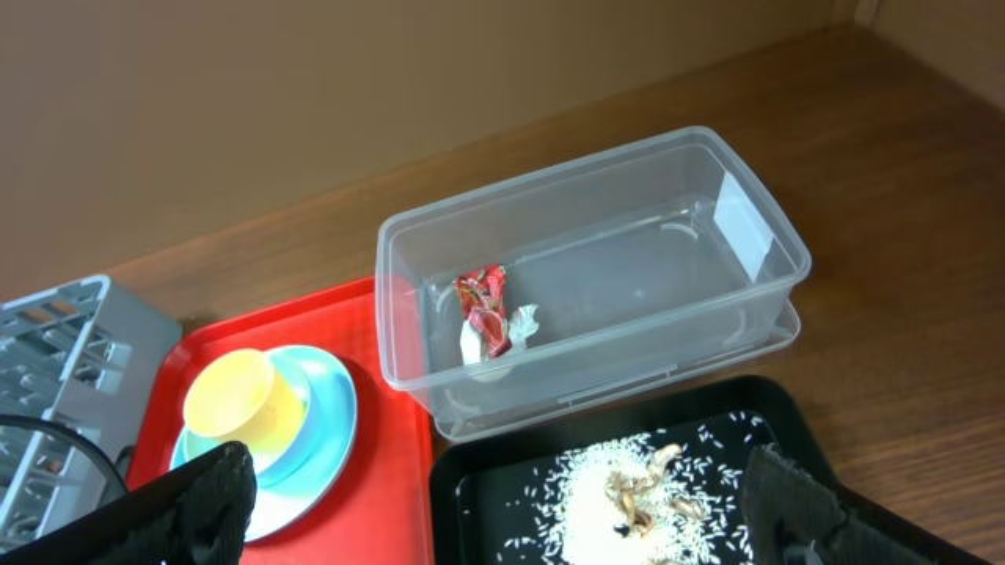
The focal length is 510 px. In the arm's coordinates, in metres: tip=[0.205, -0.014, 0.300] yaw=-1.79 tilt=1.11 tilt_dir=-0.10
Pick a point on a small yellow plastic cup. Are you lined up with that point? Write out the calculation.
Small yellow plastic cup: pixel (242, 402)
Where the gripper would land, going straight down: below the image
Error right in the image ≈ -0.258 m
Error up in the image ≈ 0.138 m
Image right, in the arm's axes = (cos(yaw), sin(yaw)) = (cos(-1.79), sin(-1.79)) = (-0.217, -0.976)
Image up, in the arm's axes = (-sin(yaw), cos(yaw)) = (0.976, -0.217)
Move = error right × image right + error up × image up = -0.258 × (-0.217, -0.976) + 0.138 × (0.976, -0.217) = (0.191, 0.222) m
Target = tip + move = (0.205, -0.014) + (0.191, 0.222) = (0.396, 0.208) m
Length of the move = √(0.191² + 0.222²) = 0.293 m
Lined up (within 0.02 m)? 0.293 ≥ 0.02, so no
